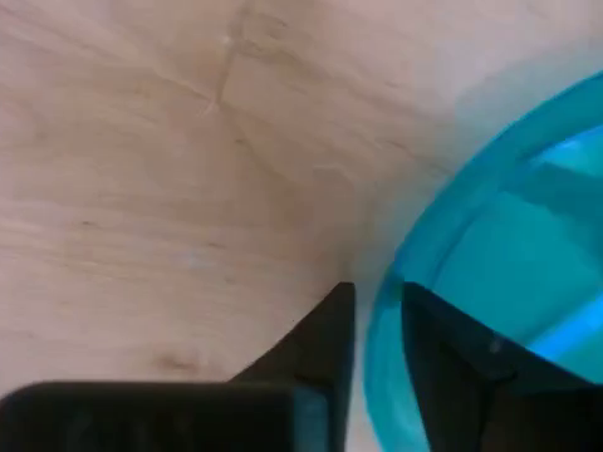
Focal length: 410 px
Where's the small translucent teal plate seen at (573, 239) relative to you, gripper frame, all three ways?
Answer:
Right 5.7 cm, up 1.2 cm, forward 1.0 cm.
